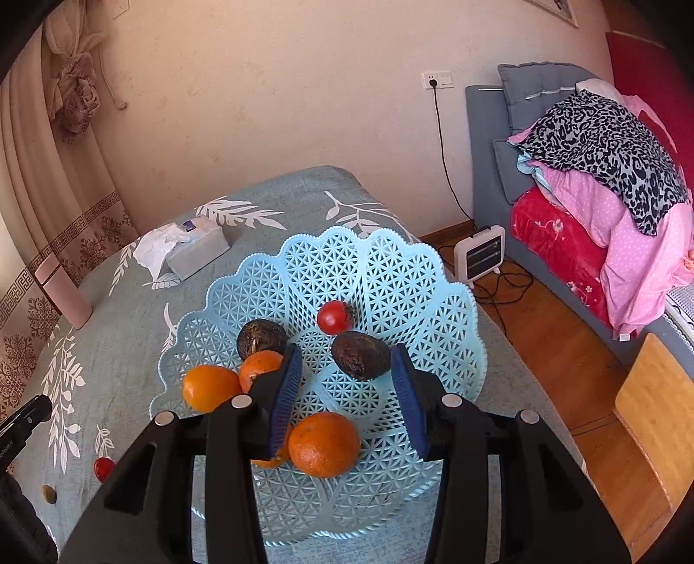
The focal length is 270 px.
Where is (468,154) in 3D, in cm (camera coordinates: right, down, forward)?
(67.6, -70.4, 121.2)

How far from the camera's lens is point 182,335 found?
186mm

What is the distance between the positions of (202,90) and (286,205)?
0.82 meters

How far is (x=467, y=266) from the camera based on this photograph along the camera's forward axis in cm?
113.7

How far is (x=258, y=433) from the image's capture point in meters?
0.07

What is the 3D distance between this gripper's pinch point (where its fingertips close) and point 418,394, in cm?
5.5

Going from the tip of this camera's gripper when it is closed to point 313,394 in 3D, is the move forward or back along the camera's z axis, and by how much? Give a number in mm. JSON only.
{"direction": "forward", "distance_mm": 44}

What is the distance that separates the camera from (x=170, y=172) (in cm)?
87.4

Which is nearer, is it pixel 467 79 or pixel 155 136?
pixel 155 136

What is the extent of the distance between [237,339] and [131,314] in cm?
26.9

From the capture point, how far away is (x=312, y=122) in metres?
0.94

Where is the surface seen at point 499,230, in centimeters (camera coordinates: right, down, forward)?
(74.1, -25.7, 110.4)

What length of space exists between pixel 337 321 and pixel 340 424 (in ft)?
0.27

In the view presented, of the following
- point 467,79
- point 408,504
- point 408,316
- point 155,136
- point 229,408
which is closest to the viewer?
point 229,408

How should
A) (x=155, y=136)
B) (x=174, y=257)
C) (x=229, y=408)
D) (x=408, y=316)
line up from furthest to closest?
(x=155, y=136)
(x=174, y=257)
(x=408, y=316)
(x=229, y=408)

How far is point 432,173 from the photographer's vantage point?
48.41 inches

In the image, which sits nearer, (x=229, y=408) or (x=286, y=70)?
(x=229, y=408)

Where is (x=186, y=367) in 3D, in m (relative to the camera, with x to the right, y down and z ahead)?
(-0.122, 0.065, 0.174)

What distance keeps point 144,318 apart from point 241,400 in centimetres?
33.5

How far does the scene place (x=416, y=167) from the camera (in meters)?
1.19

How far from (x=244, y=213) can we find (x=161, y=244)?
175 mm

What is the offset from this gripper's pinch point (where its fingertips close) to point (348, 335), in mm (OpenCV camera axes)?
(1, -5, 34)

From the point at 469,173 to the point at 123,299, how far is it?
1569mm

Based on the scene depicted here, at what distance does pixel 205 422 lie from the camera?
69 mm

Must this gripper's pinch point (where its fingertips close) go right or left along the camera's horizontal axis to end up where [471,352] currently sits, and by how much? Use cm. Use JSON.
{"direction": "right", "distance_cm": 5.9}

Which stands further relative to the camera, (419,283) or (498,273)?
(498,273)

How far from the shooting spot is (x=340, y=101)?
92.1 cm
